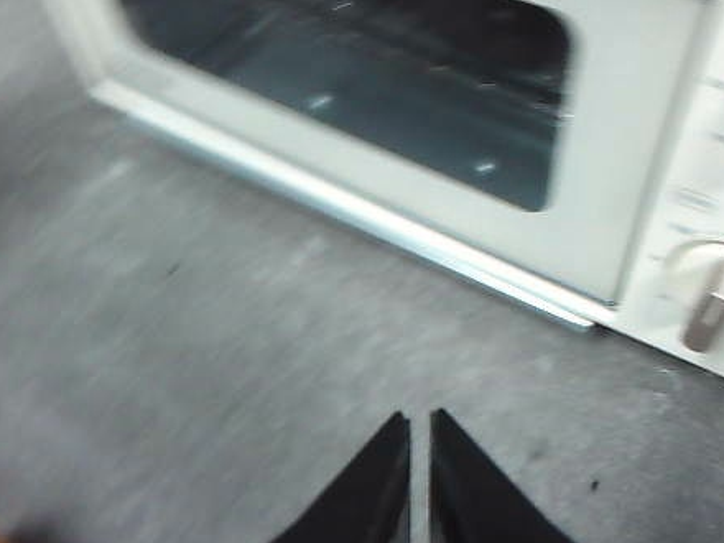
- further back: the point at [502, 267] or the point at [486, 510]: point at [502, 267]
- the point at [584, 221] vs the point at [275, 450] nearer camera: point at [584, 221]
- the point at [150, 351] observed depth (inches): 13
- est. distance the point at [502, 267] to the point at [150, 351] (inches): 6
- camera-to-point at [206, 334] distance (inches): 13
